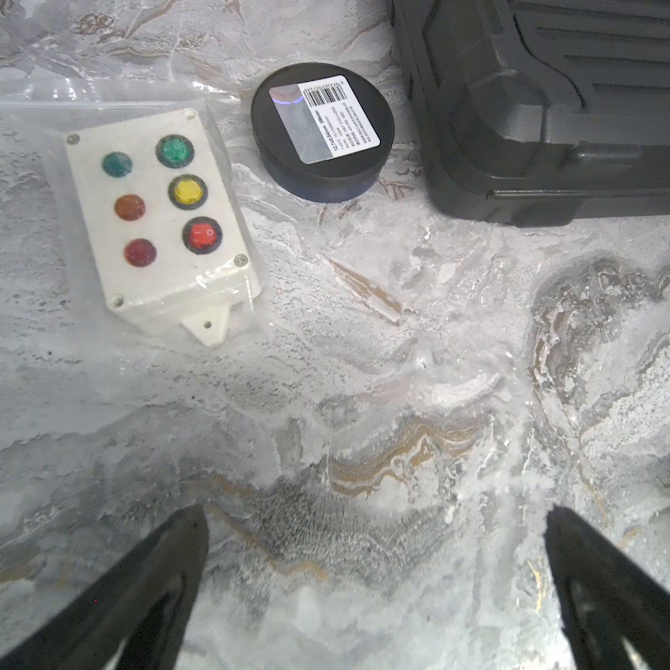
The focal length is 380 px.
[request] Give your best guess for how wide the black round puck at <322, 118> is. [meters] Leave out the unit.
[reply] 0.080
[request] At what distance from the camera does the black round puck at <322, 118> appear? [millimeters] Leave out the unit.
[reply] 218
